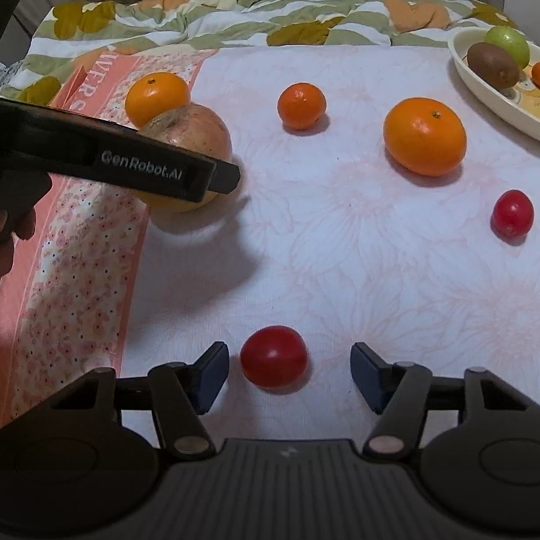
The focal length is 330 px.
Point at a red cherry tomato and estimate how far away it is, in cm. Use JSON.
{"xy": [274, 357], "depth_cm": 15.2}
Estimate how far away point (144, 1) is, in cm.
73.3
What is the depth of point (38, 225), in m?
0.240
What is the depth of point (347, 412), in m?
0.159
